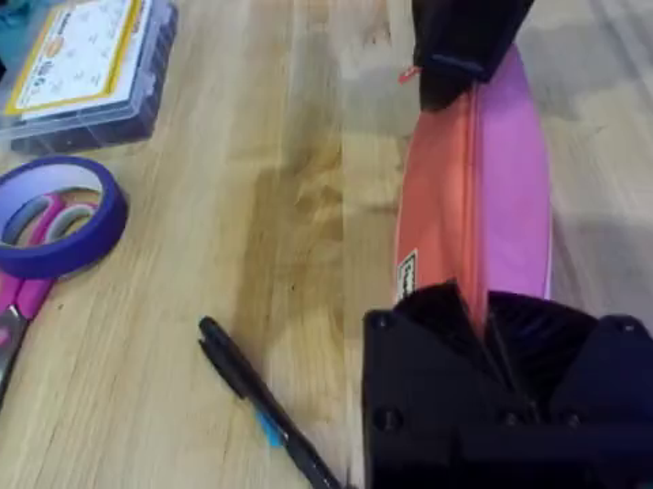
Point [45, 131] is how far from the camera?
41.3 cm

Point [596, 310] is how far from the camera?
26.6 cm

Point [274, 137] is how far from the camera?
39.4 cm

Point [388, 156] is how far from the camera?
35.9 cm

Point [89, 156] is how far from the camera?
42.7 cm

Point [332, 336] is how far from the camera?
29.0 cm

